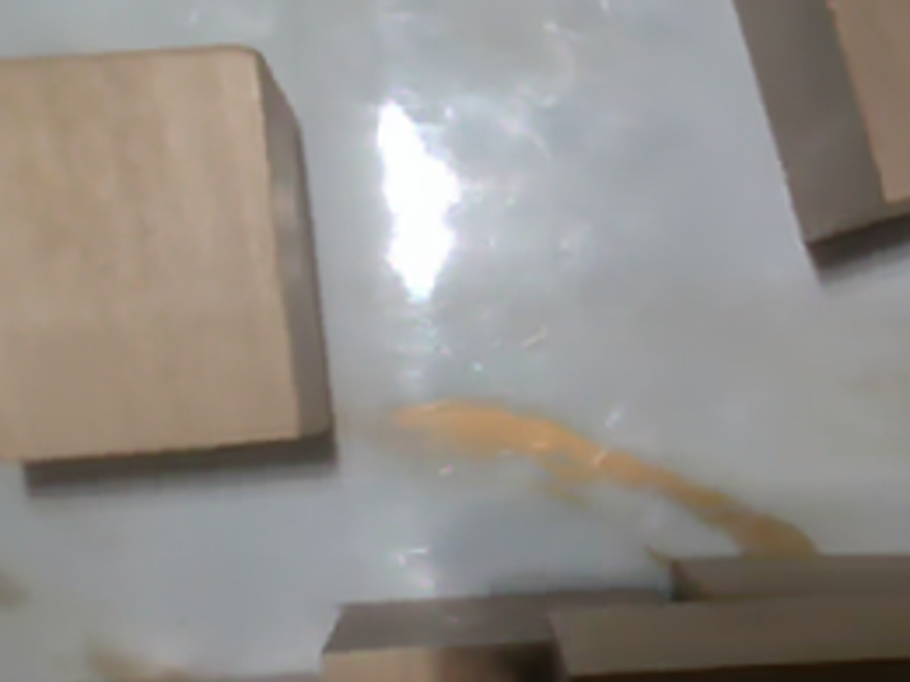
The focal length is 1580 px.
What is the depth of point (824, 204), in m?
0.28
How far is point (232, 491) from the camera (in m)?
0.30
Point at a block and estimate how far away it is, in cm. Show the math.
Pixel: (96, 208)
Edges: (79, 57), (123, 457)
Span in the image = √((123 − 79)² + (457 − 57)²) = 402 px
Real span ≈ 6.0 cm
Distance from the camera = focal length × real span ÷ span in the image = 1580 × 6.0 ÷ 402 = 23.6 cm
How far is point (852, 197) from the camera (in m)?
0.26
